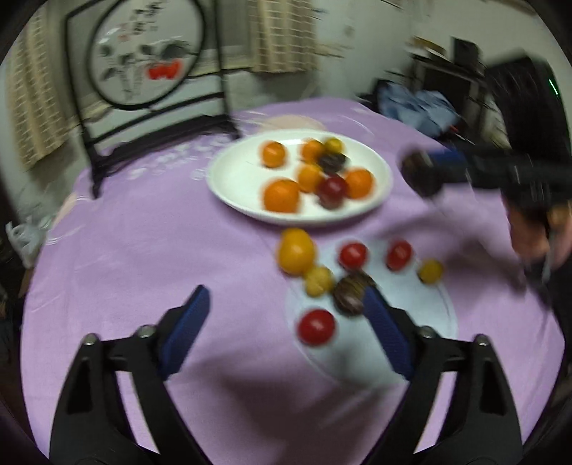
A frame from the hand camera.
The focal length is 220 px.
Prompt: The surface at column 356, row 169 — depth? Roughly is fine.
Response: Looks like 26 cm.

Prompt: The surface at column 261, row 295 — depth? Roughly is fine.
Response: Looks like 19 cm.

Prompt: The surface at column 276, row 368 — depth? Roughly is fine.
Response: Looks like 14 cm.

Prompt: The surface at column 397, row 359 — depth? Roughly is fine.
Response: Looks like 7 cm.

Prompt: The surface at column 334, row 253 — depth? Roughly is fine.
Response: Looks like 22 cm.

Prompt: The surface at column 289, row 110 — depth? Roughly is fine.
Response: Looks like 55 cm.

